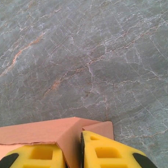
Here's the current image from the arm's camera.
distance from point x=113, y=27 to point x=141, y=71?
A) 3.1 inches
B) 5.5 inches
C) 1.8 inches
A)
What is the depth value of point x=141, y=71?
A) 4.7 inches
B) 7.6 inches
B)
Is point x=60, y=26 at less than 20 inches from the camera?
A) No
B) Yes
B)
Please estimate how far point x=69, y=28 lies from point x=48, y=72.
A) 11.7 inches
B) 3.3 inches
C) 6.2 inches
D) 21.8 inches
B)
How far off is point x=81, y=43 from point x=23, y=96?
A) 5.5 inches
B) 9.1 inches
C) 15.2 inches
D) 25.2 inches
A)
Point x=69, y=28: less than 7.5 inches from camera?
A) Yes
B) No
B)
